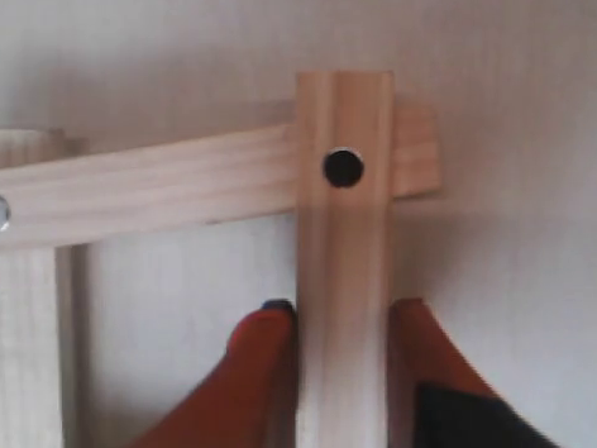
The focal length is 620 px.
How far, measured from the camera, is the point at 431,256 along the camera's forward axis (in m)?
0.14

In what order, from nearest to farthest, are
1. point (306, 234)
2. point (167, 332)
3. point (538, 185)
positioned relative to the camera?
point (306, 234) < point (538, 185) < point (167, 332)

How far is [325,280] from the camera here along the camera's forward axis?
0.11 meters

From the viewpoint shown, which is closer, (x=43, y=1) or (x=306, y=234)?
(x=306, y=234)

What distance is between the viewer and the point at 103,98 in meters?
0.15

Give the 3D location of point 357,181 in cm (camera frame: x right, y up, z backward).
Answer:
(1.0, 0.7, -10.4)

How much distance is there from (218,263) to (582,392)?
0.09 meters

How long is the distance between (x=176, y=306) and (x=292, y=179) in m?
0.06

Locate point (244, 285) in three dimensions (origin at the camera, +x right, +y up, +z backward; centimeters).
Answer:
(-1.2, -1.4, -14.8)

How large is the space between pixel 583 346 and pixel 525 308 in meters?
0.01

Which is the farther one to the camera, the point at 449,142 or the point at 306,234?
the point at 449,142

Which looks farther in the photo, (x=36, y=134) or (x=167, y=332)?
(x=167, y=332)

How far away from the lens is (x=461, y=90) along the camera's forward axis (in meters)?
0.13

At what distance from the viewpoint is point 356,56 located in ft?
0.44

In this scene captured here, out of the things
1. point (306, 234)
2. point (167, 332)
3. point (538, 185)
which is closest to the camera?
point (306, 234)

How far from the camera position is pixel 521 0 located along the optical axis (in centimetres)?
12.6

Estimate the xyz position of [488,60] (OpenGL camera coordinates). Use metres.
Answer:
(0.041, 0.035, -0.130)

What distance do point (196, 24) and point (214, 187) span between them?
51 mm

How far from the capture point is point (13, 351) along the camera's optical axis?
137 millimetres

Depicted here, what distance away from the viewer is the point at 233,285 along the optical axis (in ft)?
0.49

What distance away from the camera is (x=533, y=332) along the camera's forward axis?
0.450 feet

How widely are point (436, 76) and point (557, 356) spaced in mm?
67

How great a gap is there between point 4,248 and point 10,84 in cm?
4.9
